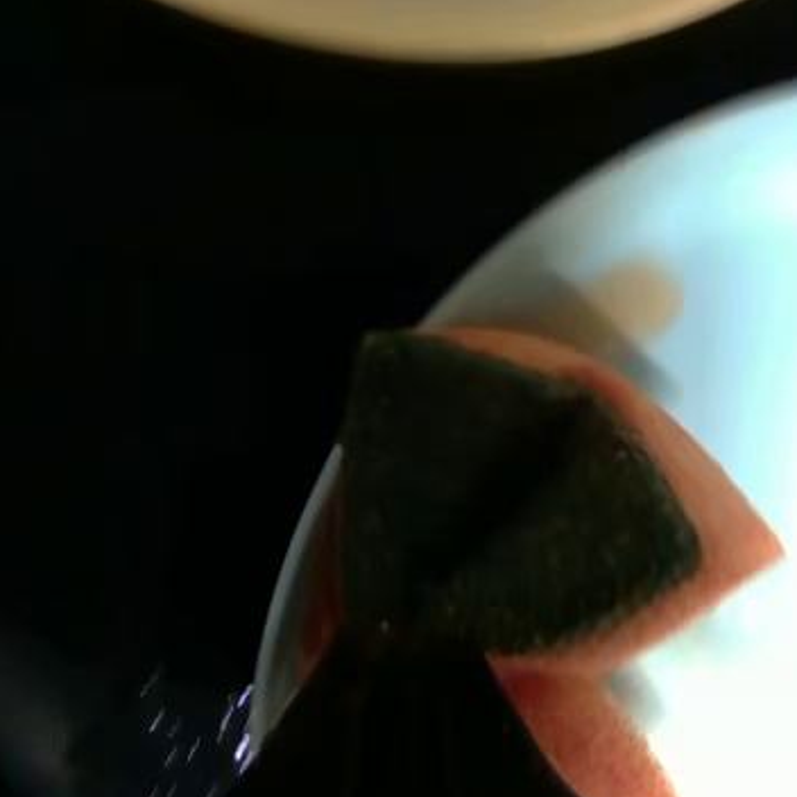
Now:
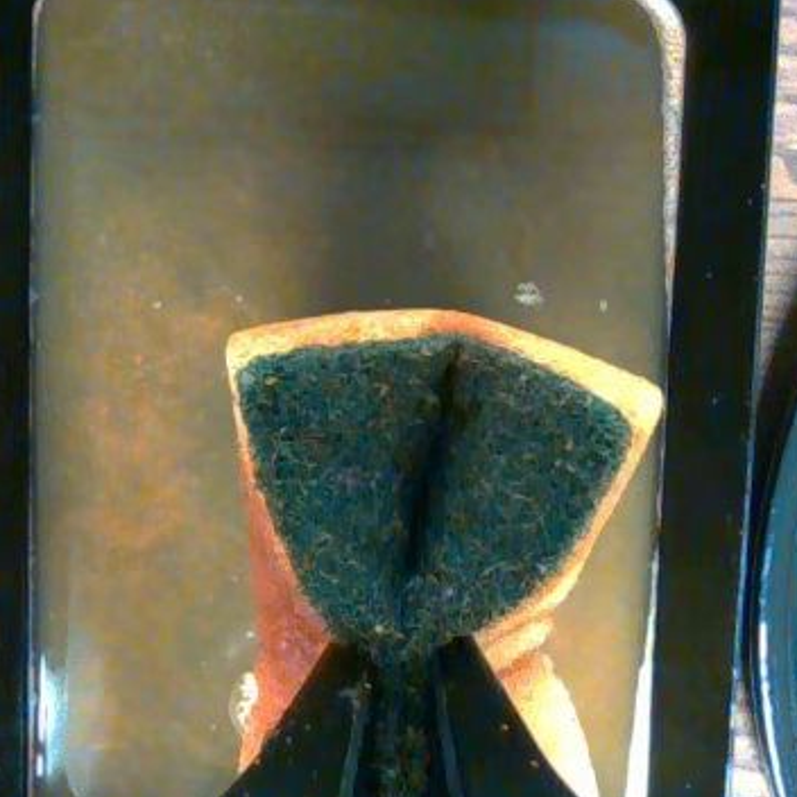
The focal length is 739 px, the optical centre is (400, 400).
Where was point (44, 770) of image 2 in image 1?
out of view
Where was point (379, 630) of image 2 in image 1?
moved
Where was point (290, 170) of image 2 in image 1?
out of view
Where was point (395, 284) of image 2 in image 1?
out of view
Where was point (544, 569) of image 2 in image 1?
moved
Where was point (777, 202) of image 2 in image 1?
out of view
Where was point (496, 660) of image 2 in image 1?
moved
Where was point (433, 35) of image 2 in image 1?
out of view
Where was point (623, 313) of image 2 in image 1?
out of view
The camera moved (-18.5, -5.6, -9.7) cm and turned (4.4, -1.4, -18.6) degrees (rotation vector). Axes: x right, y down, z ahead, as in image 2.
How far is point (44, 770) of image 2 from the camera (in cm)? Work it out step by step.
Match in image 1: out of view, so can't triangulate
Depth ≈ 20.4 cm
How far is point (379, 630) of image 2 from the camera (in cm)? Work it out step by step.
Match in image 1: it moved, so can't triangulate
Depth ≈ 8.5 cm
